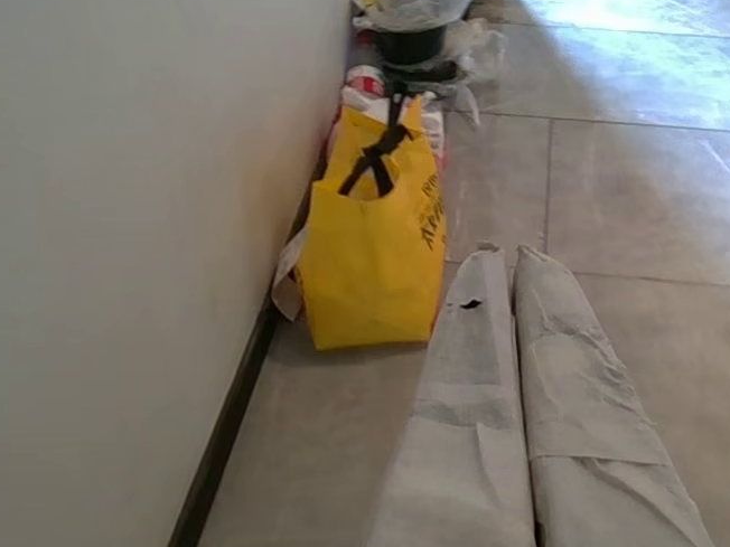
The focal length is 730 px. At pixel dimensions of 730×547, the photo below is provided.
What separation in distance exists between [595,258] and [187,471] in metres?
0.659

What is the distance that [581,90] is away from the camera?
144.2 centimetres

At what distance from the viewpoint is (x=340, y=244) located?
2.788ft

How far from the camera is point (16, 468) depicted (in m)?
0.533

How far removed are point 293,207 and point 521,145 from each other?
458 mm

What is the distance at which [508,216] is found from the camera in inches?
46.16

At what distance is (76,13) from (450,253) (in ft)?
2.236

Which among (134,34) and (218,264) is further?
(218,264)

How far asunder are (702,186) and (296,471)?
83.0 cm

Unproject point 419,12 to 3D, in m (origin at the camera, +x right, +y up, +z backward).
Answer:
(0.095, 0.445, -1.261)

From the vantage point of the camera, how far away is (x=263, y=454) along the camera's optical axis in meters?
0.887

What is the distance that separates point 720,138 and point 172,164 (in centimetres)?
102.3

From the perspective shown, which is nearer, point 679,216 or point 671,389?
point 671,389

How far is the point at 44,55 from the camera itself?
52.9 centimetres

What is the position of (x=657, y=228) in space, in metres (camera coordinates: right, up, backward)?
(0.469, 0.072, -1.130)

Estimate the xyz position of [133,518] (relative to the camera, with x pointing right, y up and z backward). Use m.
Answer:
(-0.218, -0.234, -0.703)

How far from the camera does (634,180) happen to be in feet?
3.999

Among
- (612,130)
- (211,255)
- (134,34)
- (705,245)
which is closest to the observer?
(134,34)

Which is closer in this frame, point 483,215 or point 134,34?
point 134,34

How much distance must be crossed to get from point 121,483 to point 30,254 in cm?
25.0

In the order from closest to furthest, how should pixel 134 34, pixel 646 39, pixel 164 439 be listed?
1. pixel 134 34
2. pixel 164 439
3. pixel 646 39

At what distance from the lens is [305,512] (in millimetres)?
827

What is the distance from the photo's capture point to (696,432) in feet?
2.811
